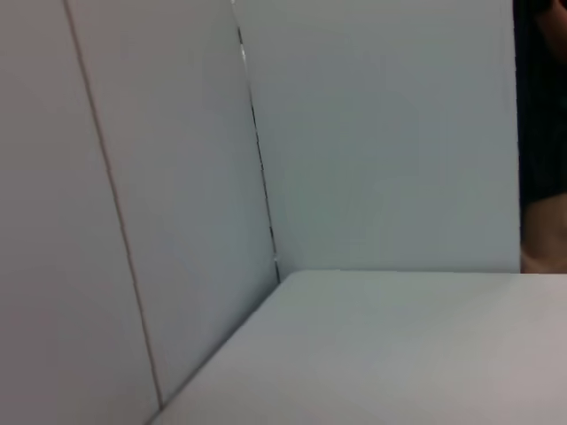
The camera is separated from point (x=39, y=172) by 455 millimeters.
In the real scene, point (x=247, y=365) and point (x=271, y=139) are separated by 374 millimeters, point to point.
The camera sees point (x=89, y=275) at a depth of 513 millimeters.
The range from the camera to point (x=219, y=75) is 762 millimeters.
Point (x=260, y=67) lies at a distance from point (x=39, y=172) of about 465 millimeters.
